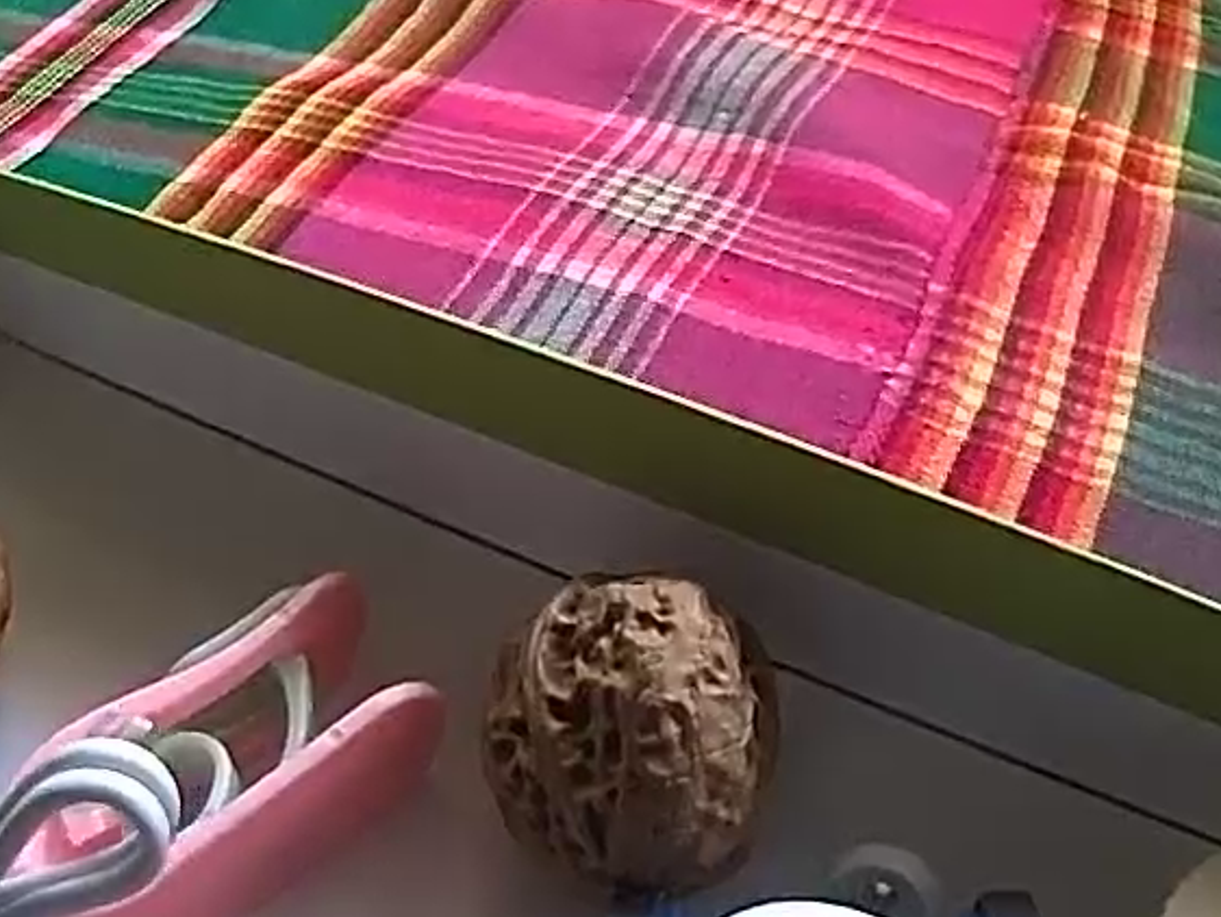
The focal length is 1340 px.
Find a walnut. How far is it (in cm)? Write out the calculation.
Pixel: (628, 744)
Edges: (630, 576), (630, 887)
Size in pixels = 887 − 576 = 311 px
Real size ≈ 2.8 cm
Distance = focal length × real size / size in pixels = 1340 × 2.8 / 311 = 12.1 cm
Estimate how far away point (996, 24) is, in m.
0.253
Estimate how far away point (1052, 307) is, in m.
0.198
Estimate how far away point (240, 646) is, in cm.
13.0
